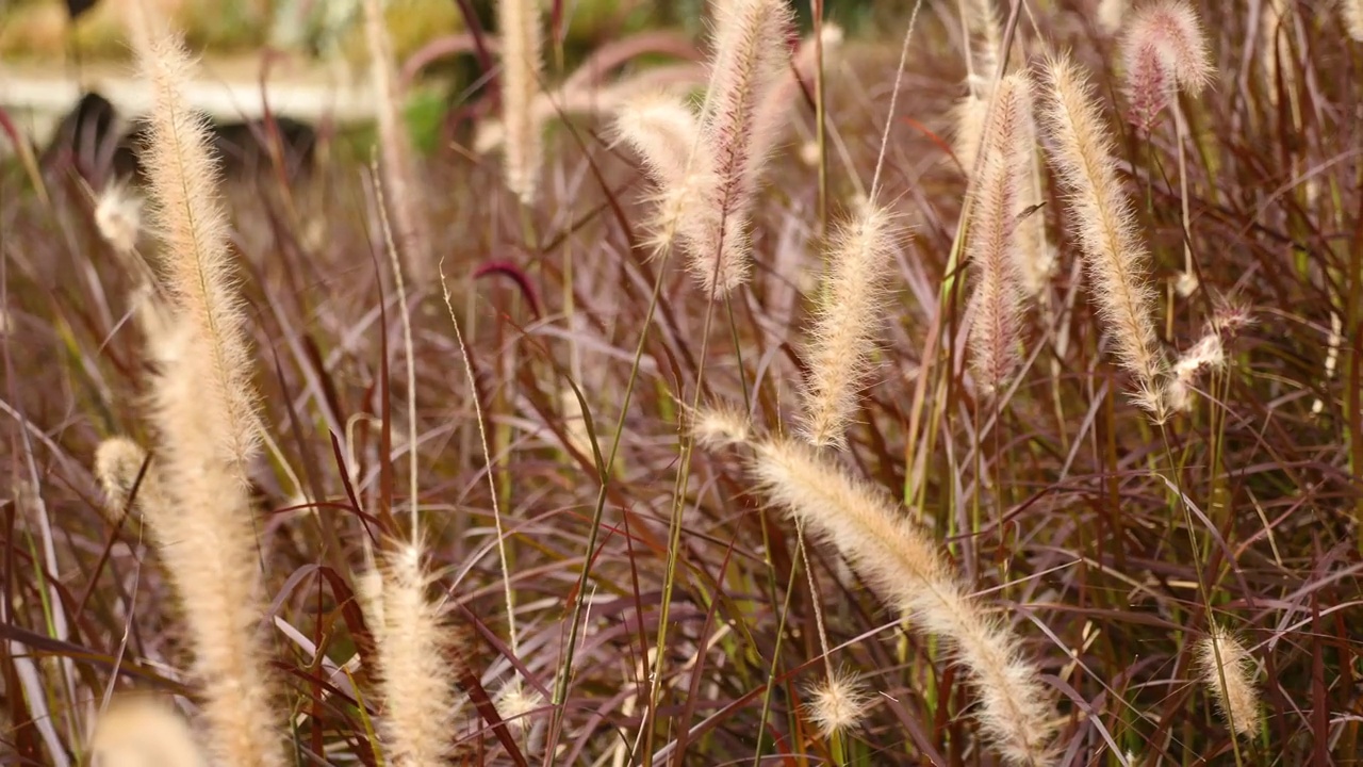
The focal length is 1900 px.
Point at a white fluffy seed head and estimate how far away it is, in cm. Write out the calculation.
Pixel: (1104, 227)
Endpoints: (1055, 58), (1159, 421)
Span in pixels = √((1159 - 1055)² + (421 - 58)²) = 378 px
True span ≈ 15.0 cm
Distance = focal length · true span / span in pixels = 1900 · 15.0 / 378 = 75.4 cm
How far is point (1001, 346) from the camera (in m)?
0.80
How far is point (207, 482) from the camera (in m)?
0.58
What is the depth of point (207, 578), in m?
0.59
